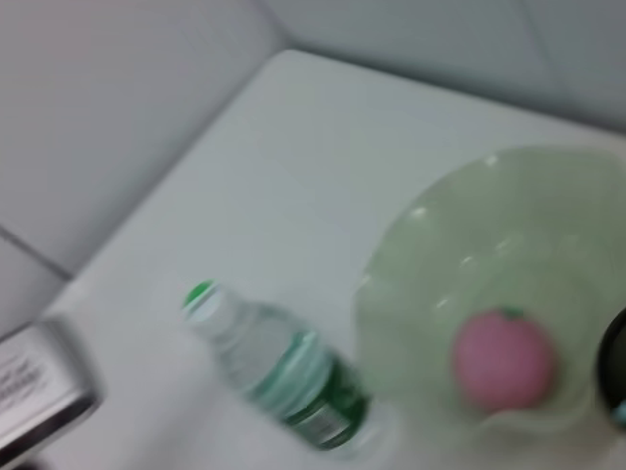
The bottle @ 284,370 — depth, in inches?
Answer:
19.7 in
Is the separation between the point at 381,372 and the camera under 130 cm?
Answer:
Yes
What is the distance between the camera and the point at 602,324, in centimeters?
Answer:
52.0 cm
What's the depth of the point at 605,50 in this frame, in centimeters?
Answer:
54.9 cm
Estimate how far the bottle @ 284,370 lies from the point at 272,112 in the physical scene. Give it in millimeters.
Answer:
444 mm
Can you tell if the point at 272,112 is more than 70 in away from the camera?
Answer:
No
